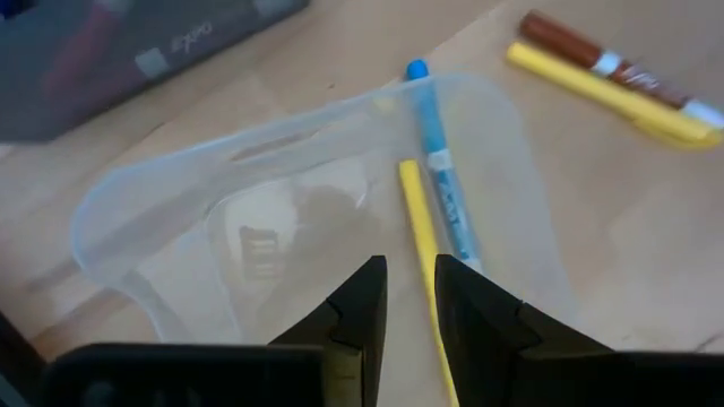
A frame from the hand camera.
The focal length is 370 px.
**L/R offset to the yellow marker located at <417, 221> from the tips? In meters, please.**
0.017 meters to the right

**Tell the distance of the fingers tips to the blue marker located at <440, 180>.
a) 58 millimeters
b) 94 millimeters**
b)

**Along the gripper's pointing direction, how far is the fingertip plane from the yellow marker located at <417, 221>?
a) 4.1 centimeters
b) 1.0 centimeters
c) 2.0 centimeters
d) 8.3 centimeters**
d)

